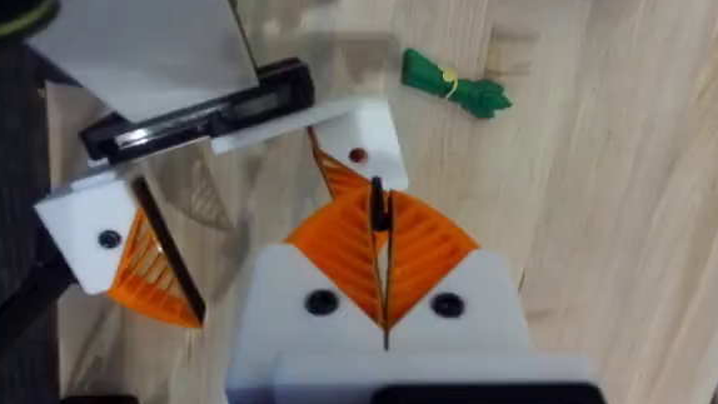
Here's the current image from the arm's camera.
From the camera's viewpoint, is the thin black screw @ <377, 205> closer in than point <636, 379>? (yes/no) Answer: yes
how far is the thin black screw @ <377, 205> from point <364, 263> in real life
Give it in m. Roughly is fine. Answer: 0.03 m
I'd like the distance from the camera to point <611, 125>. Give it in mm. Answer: 449 mm
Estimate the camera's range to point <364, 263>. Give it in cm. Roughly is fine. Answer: 16 cm
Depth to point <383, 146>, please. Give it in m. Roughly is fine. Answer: 0.24 m
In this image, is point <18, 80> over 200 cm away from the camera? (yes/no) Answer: no
